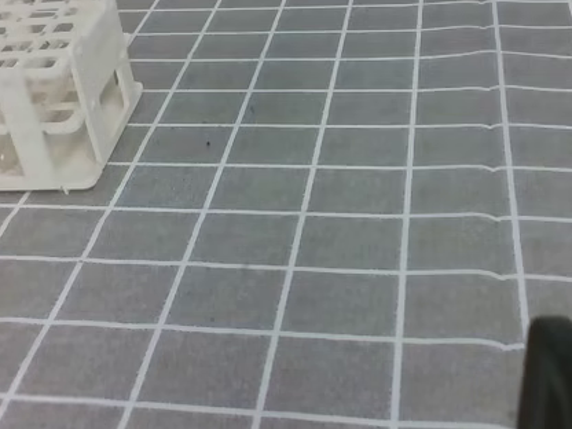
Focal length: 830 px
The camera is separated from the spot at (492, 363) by 11.9 in.
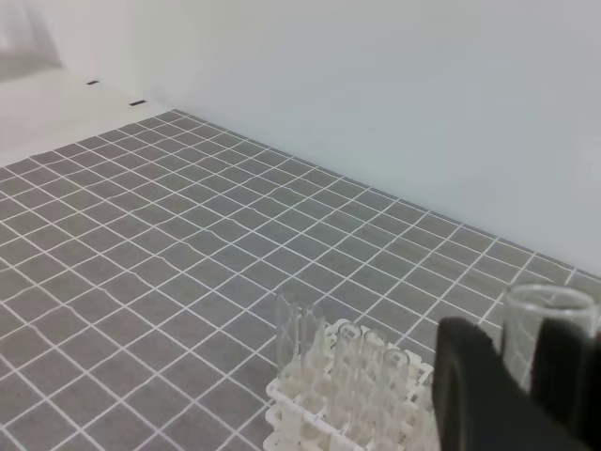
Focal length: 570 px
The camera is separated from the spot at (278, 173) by 32.1 in.
